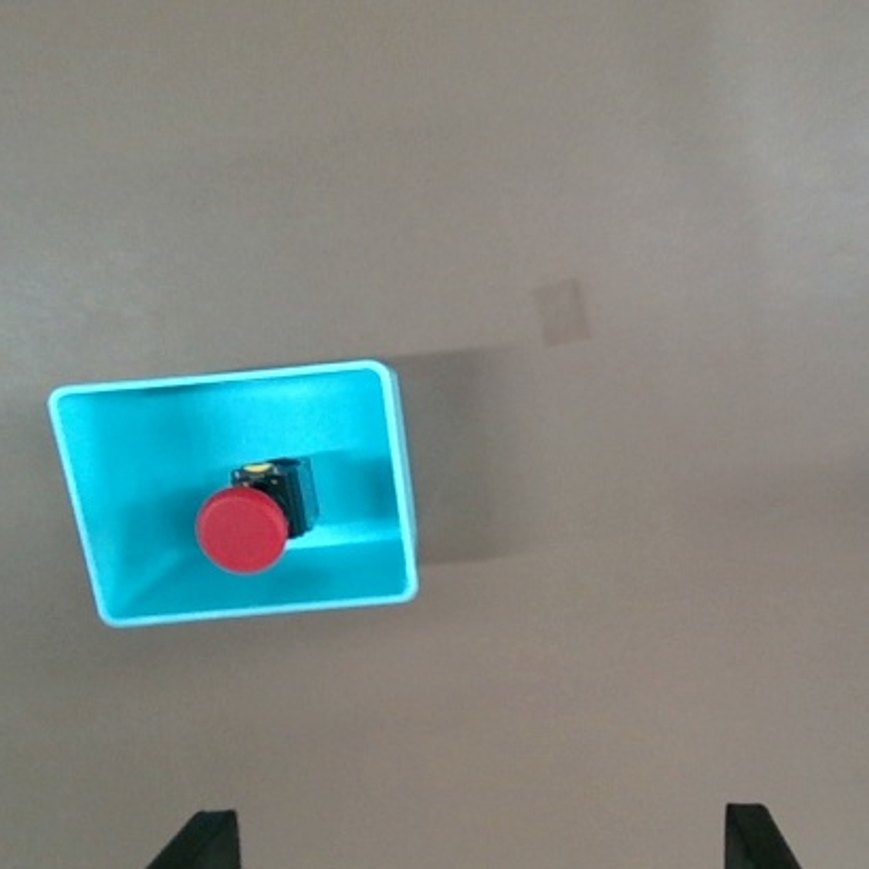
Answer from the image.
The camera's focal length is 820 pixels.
Would turning the camera right reduce the error in centring the cyan box at (144, 445)?
A. no
B. yes
A
When carrying the red button at (244, 527) past obstacles, does the arm need more clearance than with the cyan box at (144, 445)?
A. yes
B. no
B
Facing the same way as the lens, would the red button at (244, 527) be off to your right or left?
A. left
B. right
A
